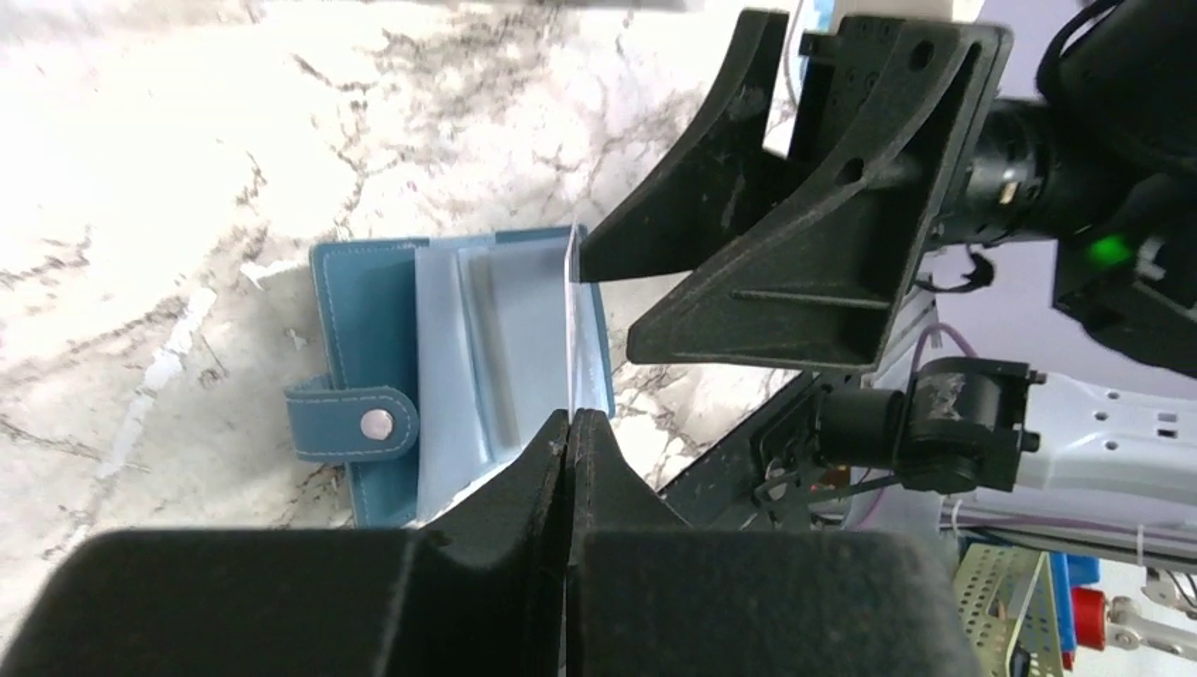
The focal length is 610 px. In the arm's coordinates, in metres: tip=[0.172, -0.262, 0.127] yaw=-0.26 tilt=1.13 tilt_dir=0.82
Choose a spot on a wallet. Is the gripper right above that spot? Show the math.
Wallet: pixel (463, 327)
Where the gripper would land: (359, 407)
Error right in the picture: about 0.034 m
Error up in the picture: about 0.032 m
Picture right, in the arm's axes = (cos(yaw), sin(yaw)) = (cos(-0.26), sin(-0.26)) = (0.966, -0.257)
Picture up, in the arm's axes = (-sin(yaw), cos(yaw)) = (0.257, 0.966)
Move = error right * picture right + error up * picture up = 0.034 * (0.966, -0.257) + 0.032 * (0.257, 0.966) = (0.041, 0.022) m
Goal = tip + move = (0.172, -0.262) + (0.041, 0.022) = (0.213, -0.240) m
Length of the move = sqrt(0.041^2 + 0.022^2) = 0.047 m
Lined up (within 0.02 m)? 0.047 >= 0.02, so no
